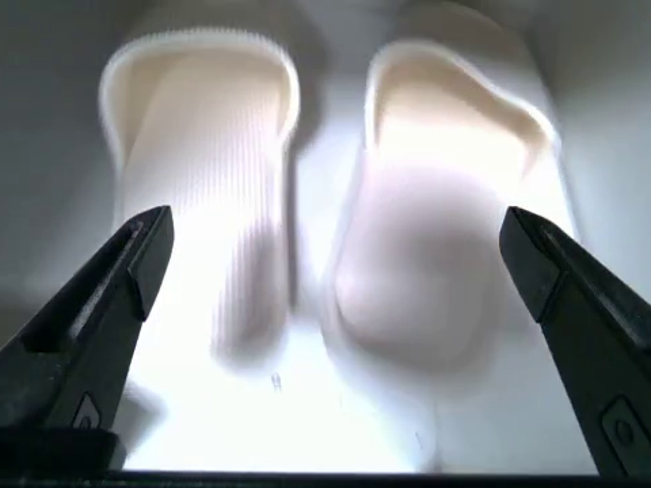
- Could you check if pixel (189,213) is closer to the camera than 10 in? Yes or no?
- yes
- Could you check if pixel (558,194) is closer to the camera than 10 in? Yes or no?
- yes
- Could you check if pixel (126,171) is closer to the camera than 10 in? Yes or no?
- yes
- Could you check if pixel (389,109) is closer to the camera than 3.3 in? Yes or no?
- no
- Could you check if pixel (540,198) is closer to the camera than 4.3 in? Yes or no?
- no
